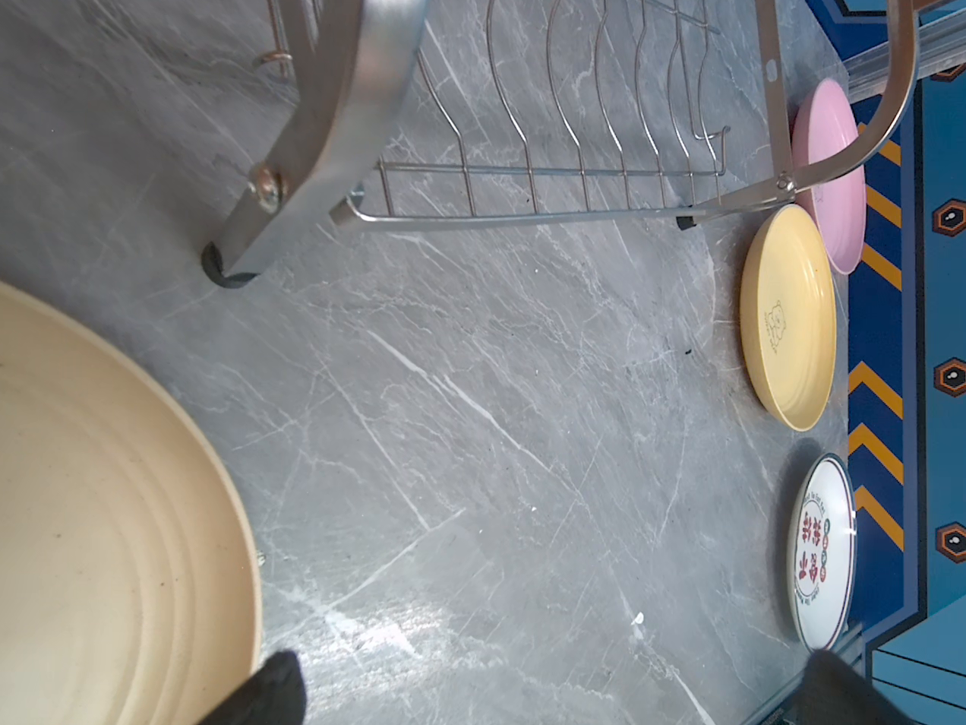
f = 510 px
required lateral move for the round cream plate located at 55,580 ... left
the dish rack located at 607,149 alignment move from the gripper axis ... right 37 mm / up 70 mm
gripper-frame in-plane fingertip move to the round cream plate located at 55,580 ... left 144 mm / down 25 mm
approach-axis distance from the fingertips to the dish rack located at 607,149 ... 296 mm
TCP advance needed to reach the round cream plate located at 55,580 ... 50 mm
